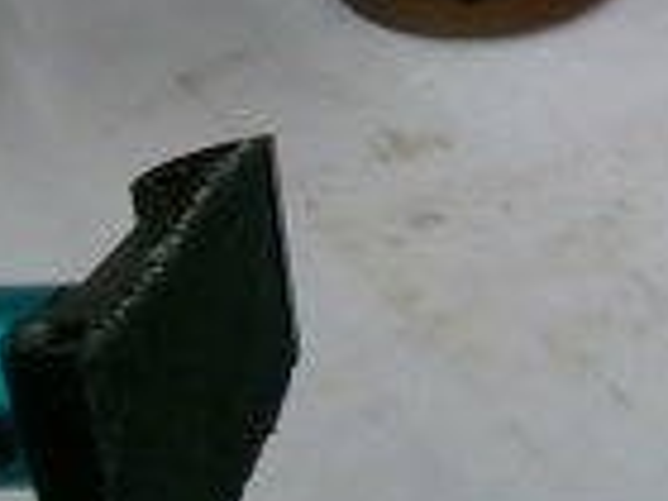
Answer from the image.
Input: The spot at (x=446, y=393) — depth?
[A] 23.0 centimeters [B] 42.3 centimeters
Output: A
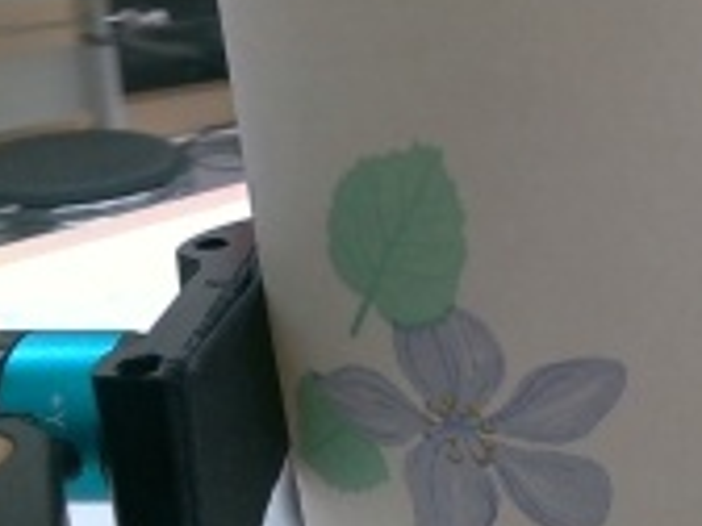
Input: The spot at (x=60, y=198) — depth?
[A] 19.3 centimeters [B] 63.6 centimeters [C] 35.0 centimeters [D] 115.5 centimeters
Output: D
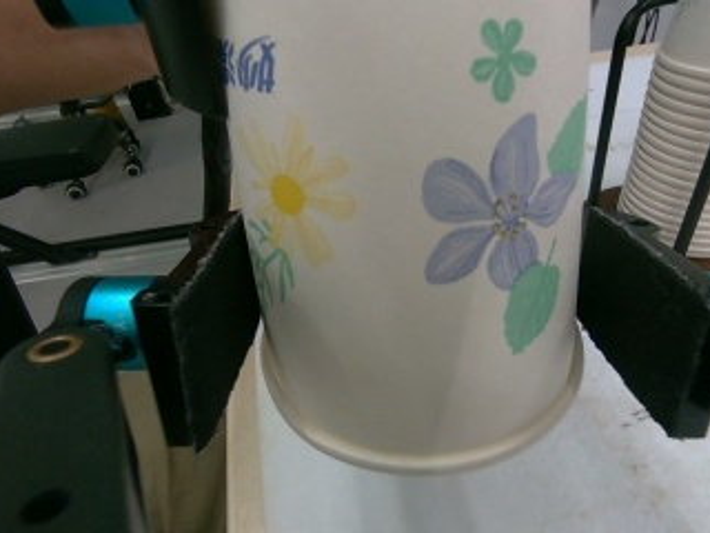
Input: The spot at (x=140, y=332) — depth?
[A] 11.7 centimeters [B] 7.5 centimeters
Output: B
